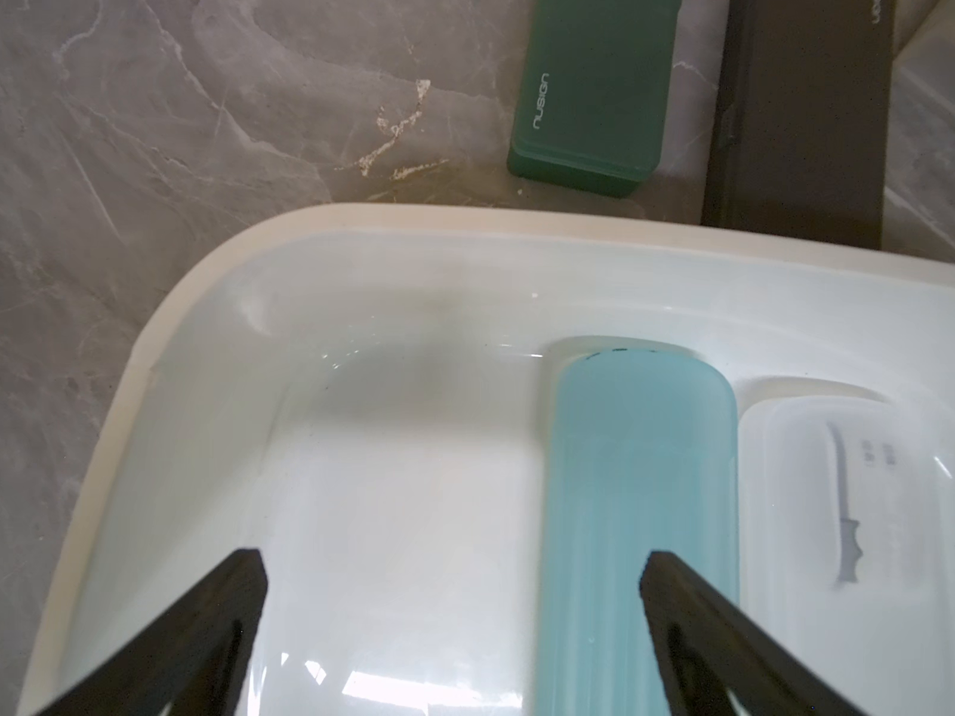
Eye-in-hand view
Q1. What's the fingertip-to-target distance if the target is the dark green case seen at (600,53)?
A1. ~21.9 centimeters.

